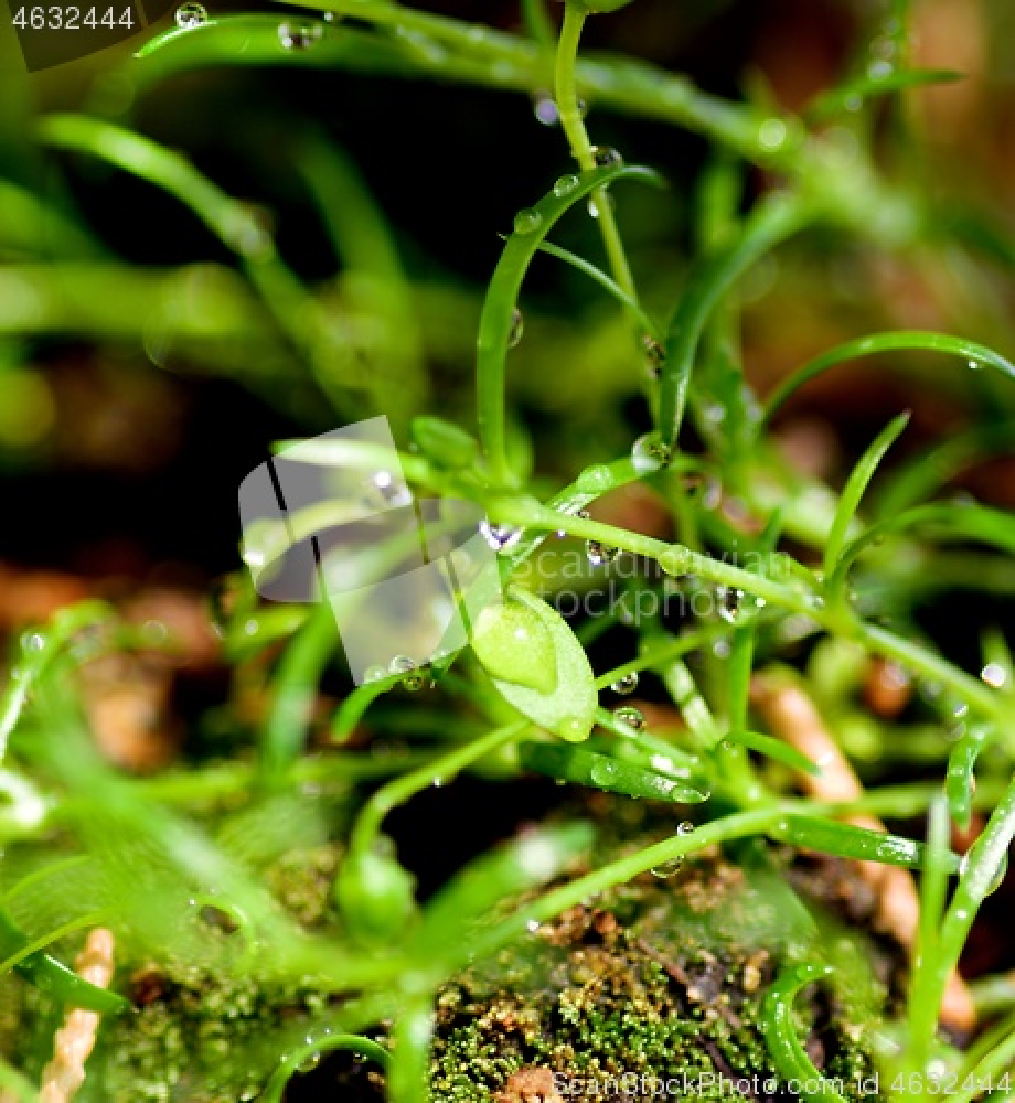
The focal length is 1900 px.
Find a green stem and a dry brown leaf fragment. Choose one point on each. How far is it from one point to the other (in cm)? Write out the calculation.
Green stem: pixel (768, 592), depth: about 3.8 cm
Dry brown leaf fragment: pixel (848, 786), depth: about 4.3 cm
Difference across the image: about 0.5 cm
Depth difference = 4.3 - 3.8 = 0.5 cm
Straight-line distance = sqrt(difference across the image^2 + depth difference^2) = sqrt(0.5^2 + 0.5^2) = 0.7 cm
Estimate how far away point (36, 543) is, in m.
0.06
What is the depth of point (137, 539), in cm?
5.7
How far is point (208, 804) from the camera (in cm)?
4.5
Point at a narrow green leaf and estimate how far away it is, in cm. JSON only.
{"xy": [508, 298], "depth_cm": 3.8}
